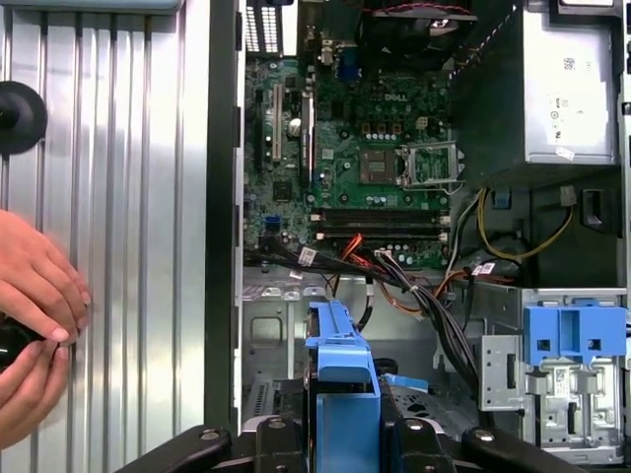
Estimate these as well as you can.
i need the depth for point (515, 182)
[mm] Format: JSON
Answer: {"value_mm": 423}
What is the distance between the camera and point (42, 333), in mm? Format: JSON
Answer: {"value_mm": 384}
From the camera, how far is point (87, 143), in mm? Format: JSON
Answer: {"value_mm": 455}
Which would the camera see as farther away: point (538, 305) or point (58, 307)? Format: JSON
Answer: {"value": "point (58, 307)"}
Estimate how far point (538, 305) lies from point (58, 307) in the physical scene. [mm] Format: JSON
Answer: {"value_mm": 460}
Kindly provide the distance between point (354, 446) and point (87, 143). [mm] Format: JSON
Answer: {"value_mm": 470}
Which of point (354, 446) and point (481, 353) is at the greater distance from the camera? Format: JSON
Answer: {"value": "point (481, 353)"}
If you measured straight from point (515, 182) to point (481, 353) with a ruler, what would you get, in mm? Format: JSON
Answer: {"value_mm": 206}
